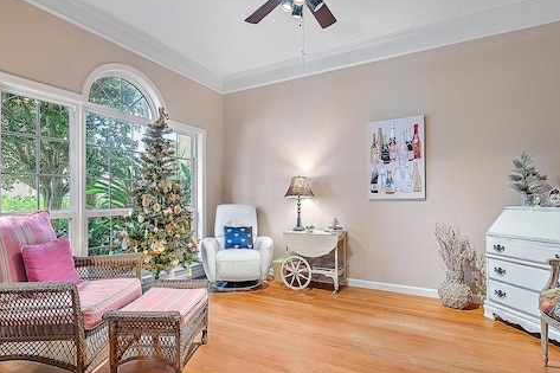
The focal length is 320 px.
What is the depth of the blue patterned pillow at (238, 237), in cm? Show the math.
Edge pixels: (224, 237), (253, 237)
True span ≈ 36.4 cm
Apparent span = 253 - 224 = 29 px
Depth = focal length · true span / apparent span = 320 · 36.4 / 29 = 401.7 cm
